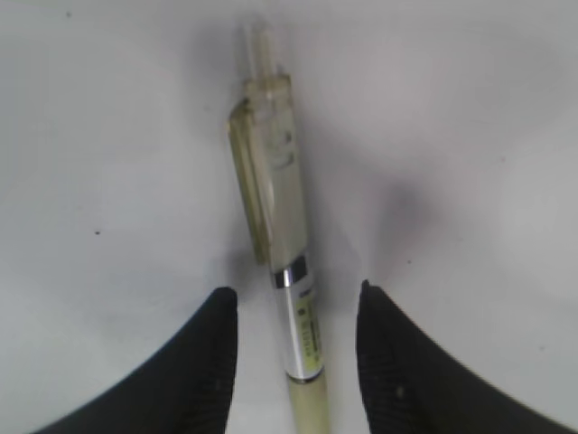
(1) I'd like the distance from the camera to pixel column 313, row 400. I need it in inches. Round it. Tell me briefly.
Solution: Its depth is about 5 inches.
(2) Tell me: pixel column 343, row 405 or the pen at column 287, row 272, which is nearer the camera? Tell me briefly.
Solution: The pen at column 287, row 272 is closer to the camera.
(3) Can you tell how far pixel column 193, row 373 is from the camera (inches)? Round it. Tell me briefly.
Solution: The camera is 3 inches from pixel column 193, row 373.
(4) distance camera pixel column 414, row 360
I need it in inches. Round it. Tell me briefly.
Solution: It's roughly 3 inches from the lens.
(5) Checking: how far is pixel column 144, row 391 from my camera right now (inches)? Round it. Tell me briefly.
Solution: Approximately 3 inches.
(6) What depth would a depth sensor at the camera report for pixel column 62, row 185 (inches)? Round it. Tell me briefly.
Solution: Looks like 4 inches.
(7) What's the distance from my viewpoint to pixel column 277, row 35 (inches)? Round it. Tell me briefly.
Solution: Around 4 inches.
